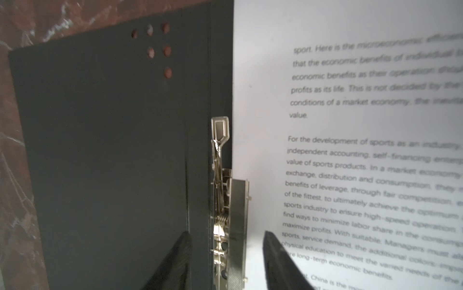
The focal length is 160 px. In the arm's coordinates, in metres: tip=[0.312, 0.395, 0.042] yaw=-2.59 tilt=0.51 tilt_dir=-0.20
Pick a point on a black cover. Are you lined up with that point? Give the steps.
Black cover: at (112, 150)
Going straight down, the gripper lands at: (235, 219)
Offset right in the picture ≈ -0.116 m
Offset up in the picture ≈ 0.039 m
Picture right, in the arm's axes = (cos(yaw), sin(yaw)) = (cos(-2.59), sin(-2.59)) = (-0.852, -0.524)
Picture up, in the arm's axes = (-sin(yaw), cos(yaw)) = (0.524, -0.852)
Move = offset right × picture right + offset up × picture up = -0.116 × (-0.852, -0.524) + 0.039 × (0.524, -0.852) = (0.119, 0.028) m
New position = tip + move = (0.312, 0.395) + (0.119, 0.028) = (0.431, 0.423) m
Length of the move = √(0.119² + 0.028²) = 0.122 m
Lined up (within 0.02 m)? 0.122 ≥ 0.02, so no
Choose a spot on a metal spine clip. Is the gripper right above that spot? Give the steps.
Metal spine clip: at (225, 200)
Going straight down, the gripper lands at: (235, 219)
Offset right in the picture ≈ -0.008 m
Offset up in the picture ≈ 0.011 m
Picture right, in the arm's axes = (cos(yaw), sin(yaw)) = (cos(-2.59), sin(-2.59)) = (-0.852, -0.524)
Picture up, in the arm's axes = (-sin(yaw), cos(yaw)) = (0.524, -0.852)
Move = offset right × picture right + offset up × picture up = -0.008 × (-0.852, -0.524) + 0.011 × (0.524, -0.852) = (0.013, -0.005) m
New position = tip + move = (0.312, 0.395) + (0.013, -0.005) = (0.325, 0.390) m
Length of the move = √(0.013² + (-0.005)²) = 0.014 m
Lined up (within 0.02 m)? 0.014 < 0.02, so yes
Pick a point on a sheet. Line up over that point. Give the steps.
Sheet: at (351, 126)
Going straight down, the gripper lands at: (235, 219)
Offset right in the picture ≈ 0.064 m
Offset up in the picture ≈ 0.060 m
Picture right, in the arm's axes = (cos(yaw), sin(yaw)) = (cos(-2.59), sin(-2.59)) = (-0.852, -0.524)
Picture up, in the arm's axes = (-sin(yaw), cos(yaw)) = (0.524, -0.852)
Move = offset right × picture right + offset up × picture up = 0.064 × (-0.852, -0.524) + 0.060 × (0.524, -0.852) = (-0.023, -0.085) m
New position = tip + move = (0.312, 0.395) + (-0.023, -0.085) = (0.289, 0.310) m
Length of the move = √((-0.023)² + (-0.085)²) = 0.088 m
Already lined up (within 0.02 m)? 0.088 ≥ 0.02, so no
